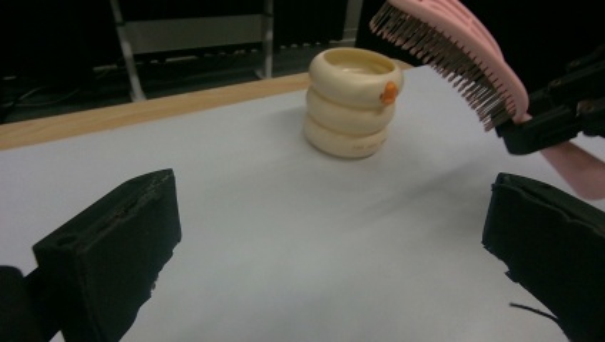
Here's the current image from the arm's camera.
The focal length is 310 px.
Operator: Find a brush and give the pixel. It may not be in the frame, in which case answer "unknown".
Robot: (457, 57)
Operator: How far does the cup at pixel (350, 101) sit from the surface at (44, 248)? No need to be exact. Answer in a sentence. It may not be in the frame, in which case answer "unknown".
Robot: Measured point to point, the surface at (44, 248) and the cup at pixel (350, 101) are 0.29 m apart.
